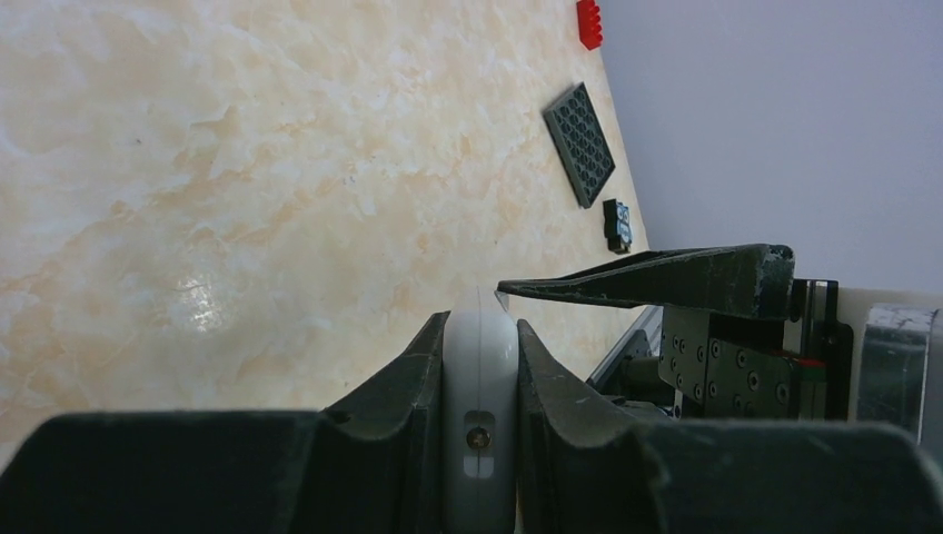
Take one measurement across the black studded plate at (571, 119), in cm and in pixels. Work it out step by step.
True size: about 13.2 cm
Edge pixels: (562, 95), (599, 192)
Apparent size = sqrt((599 - 562)^2 + (192 - 95)^2) = 104 px
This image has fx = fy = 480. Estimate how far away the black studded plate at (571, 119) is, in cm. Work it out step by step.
Depth = focal length * true size / apparent size = 480 * 13.2 / 104 = 60.9 cm
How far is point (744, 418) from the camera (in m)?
0.157
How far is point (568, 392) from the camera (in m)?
0.090
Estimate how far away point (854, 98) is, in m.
0.645
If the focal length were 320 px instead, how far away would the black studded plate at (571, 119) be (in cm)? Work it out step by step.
Depth = focal length * true size / apparent size = 320 * 13.2 / 104 = 40.6 cm
